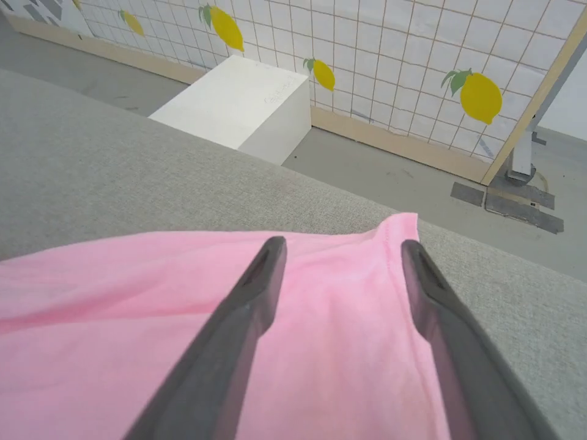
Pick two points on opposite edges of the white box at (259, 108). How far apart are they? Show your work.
Real size ~ 29.4 cm
Endpoints: (191, 84), (310, 127)
Apparent size = sqrt((310 - 191)**2 + (127 - 84)**2) = 127 px
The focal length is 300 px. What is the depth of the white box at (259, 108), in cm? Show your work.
Distance = focal length * real size / apparent size = 300 * 29.4 / 127 = 69.4 cm
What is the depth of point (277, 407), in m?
0.142
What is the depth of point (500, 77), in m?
0.523
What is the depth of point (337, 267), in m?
0.180
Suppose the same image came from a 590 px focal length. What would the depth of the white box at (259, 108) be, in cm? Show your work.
Distance = focal length * real size / apparent size = 590 * 29.4 / 127 = 136.6 cm
